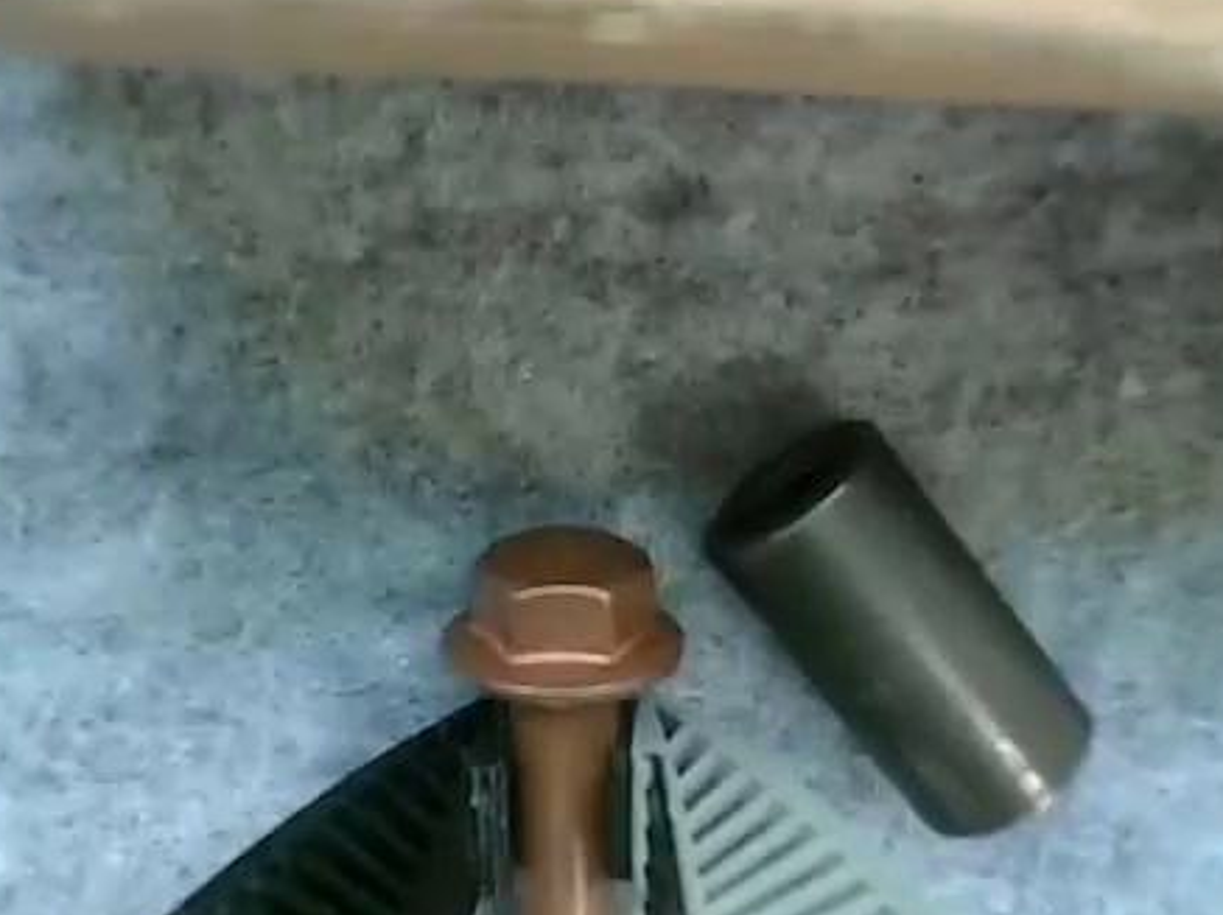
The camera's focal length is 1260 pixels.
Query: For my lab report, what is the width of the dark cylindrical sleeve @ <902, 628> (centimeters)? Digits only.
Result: 1.6
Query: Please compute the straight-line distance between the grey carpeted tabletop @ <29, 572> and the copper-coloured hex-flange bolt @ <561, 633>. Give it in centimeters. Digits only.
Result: 4.7
